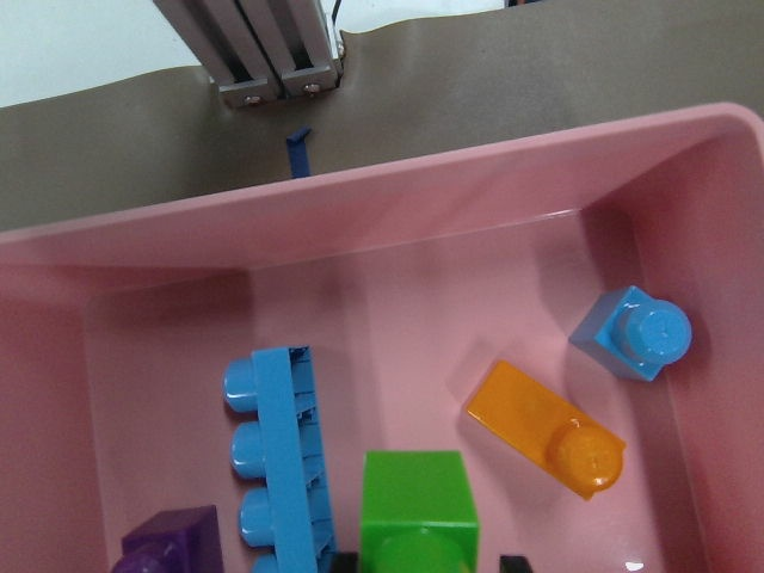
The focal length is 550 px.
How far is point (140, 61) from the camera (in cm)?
33.8
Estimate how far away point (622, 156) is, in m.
0.220
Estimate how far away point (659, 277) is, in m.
0.274
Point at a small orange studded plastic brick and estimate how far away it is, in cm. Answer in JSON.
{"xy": [521, 411], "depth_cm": 25.2}
